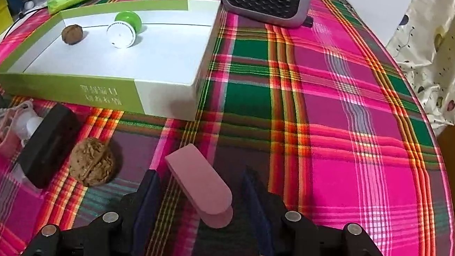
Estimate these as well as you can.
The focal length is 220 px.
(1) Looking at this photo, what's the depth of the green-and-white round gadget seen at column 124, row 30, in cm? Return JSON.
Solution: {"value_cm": 19.8}
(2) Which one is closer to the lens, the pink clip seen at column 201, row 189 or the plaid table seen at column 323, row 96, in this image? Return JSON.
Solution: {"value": "pink clip"}
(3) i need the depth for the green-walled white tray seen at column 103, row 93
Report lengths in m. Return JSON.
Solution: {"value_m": 0.145}
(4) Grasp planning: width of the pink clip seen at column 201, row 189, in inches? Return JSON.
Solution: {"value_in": 0.8}
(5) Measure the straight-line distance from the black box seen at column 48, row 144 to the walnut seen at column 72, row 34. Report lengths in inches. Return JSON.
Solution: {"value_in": 6.8}
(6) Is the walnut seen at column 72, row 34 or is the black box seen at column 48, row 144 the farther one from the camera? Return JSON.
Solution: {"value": "walnut"}
